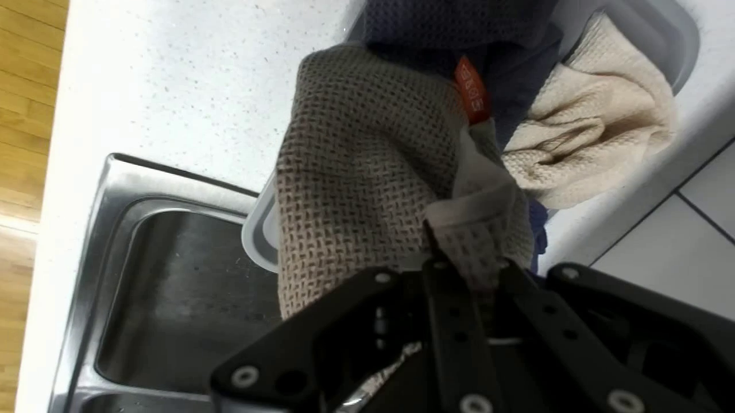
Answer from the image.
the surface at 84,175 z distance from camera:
0.383 m
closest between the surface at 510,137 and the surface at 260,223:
the surface at 510,137
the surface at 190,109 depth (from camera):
0.358 m
